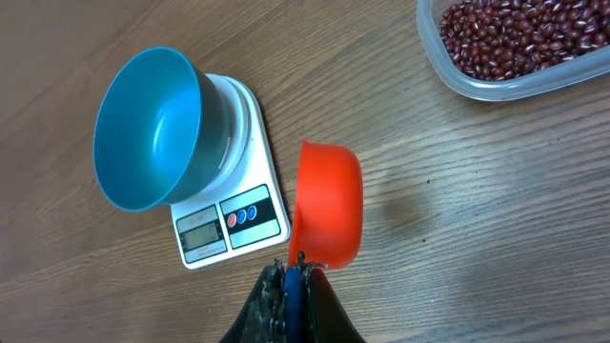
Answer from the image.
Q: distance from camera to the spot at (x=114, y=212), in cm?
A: Estimated at 47.8 cm.
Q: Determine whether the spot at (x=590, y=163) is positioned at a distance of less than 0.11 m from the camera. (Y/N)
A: N
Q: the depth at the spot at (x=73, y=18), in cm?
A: Around 64.4 cm.
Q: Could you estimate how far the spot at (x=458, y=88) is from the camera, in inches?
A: I'd say 8.1 in.
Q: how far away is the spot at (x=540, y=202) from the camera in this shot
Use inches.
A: I'd estimate 9.1 in.
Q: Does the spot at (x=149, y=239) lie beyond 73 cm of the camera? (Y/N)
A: N
